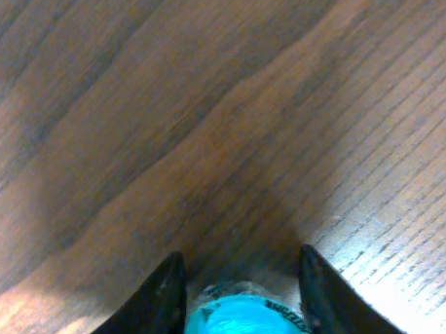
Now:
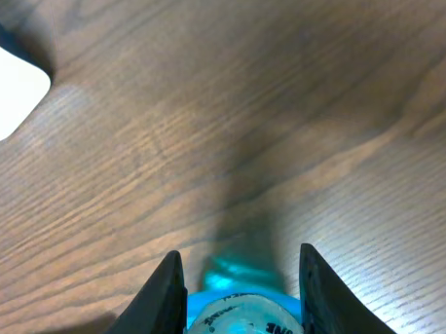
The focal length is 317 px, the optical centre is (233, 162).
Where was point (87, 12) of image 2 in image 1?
out of view
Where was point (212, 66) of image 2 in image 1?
out of view
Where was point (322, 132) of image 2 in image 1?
[191, 40]
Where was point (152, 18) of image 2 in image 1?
out of view
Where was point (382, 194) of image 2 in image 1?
[357, 152]
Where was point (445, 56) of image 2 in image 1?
out of view
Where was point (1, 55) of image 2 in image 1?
out of view
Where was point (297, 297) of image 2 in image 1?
on the gripper
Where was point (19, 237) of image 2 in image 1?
out of view
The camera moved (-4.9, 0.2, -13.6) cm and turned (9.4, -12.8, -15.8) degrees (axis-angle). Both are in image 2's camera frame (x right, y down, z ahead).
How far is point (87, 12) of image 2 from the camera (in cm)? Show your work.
In image 1: out of view, so can't triangulate
Estimated depth ≈ 28.7 cm
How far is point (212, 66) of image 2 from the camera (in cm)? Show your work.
In image 1: out of view, so can't triangulate
Estimated depth ≈ 25.4 cm
